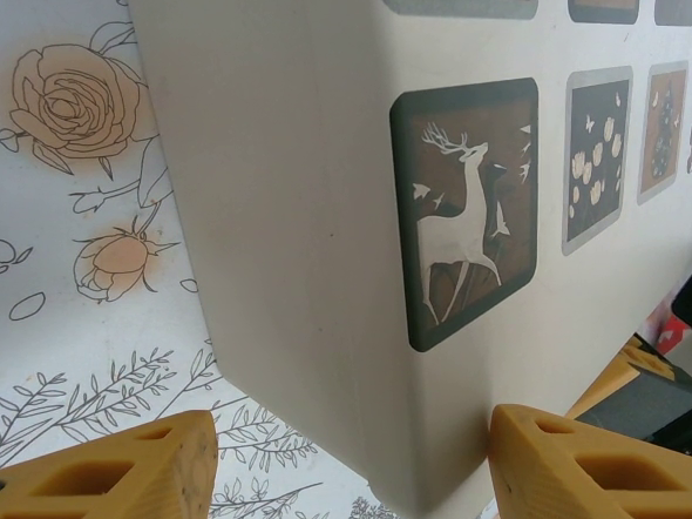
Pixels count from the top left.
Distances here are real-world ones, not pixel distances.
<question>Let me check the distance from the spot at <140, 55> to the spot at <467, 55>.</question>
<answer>8.7 cm</answer>
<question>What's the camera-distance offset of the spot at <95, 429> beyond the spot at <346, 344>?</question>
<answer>3.9 cm</answer>
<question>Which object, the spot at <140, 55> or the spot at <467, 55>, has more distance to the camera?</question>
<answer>the spot at <140, 55></answer>
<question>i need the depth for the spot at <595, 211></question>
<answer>11.2 cm</answer>
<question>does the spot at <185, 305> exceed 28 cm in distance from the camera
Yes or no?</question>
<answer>no</answer>
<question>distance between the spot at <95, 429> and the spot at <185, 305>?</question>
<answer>4.0 cm</answer>
